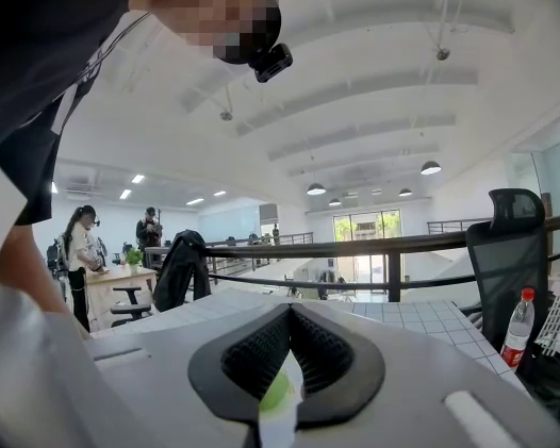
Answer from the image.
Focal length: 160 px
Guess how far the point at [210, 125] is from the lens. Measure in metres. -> ~2.91 m
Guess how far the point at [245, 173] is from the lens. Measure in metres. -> ~3.82 m
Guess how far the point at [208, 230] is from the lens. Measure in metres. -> ~5.92 m
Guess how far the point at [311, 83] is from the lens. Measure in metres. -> ~2.30 m
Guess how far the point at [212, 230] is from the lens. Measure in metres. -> ~5.87 m
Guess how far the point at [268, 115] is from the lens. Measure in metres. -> ~3.05 m
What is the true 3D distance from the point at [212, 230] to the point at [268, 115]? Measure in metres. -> ~4.45 m
